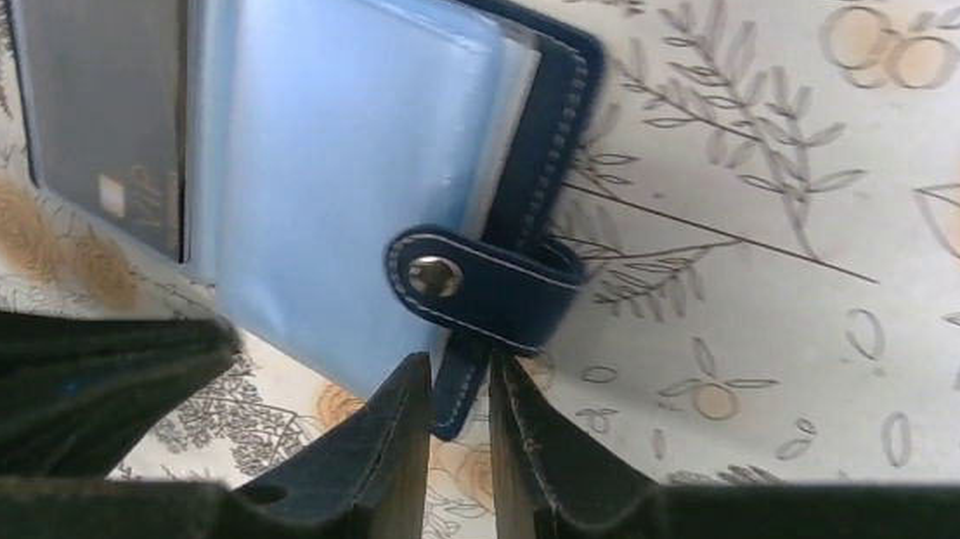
If the robot grabbed at the view's centre and missed the flowered table cover at (x=789, y=212), which way should the next attempt move, right or left?
=> right
If the frame stays fixed, which way must the picture move to put the card holder at (x=331, y=129) in the centre, right or left?
=> right
